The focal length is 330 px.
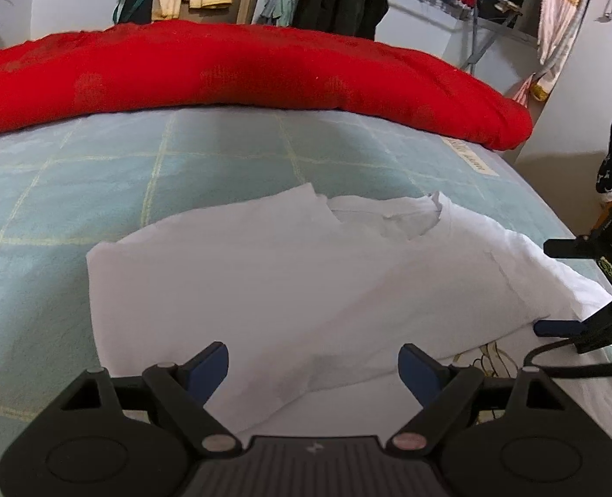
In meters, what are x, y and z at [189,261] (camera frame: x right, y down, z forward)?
(-0.083, 0.008, 0.223)

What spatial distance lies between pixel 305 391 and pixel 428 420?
0.117 metres

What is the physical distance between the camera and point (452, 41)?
2.049 metres

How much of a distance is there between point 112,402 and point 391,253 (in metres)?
0.248

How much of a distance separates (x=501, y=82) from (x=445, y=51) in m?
0.729

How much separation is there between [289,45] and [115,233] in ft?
1.468

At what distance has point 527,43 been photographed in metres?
1.375

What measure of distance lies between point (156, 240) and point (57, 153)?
245 mm

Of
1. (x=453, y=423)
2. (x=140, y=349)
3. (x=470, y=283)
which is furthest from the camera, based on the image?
(x=470, y=283)

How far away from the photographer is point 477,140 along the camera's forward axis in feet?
2.230

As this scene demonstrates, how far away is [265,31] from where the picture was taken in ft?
2.006

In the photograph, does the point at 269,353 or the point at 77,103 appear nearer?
the point at 269,353

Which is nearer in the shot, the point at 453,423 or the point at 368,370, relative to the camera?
the point at 453,423

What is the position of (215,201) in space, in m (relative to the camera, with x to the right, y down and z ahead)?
(-0.083, -0.044, 0.291)

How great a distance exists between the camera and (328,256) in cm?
25.8

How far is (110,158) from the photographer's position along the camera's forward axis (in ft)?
1.042

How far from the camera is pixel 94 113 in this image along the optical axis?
40.4cm

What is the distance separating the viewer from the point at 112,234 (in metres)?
0.235

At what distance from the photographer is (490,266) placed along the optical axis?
0.994 ft

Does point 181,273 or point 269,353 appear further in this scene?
point 181,273

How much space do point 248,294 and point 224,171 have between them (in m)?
0.171

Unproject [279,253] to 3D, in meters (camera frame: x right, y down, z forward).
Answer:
(-0.020, 0.004, 0.248)

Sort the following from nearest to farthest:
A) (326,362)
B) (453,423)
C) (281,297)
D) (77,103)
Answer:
(453,423), (326,362), (281,297), (77,103)
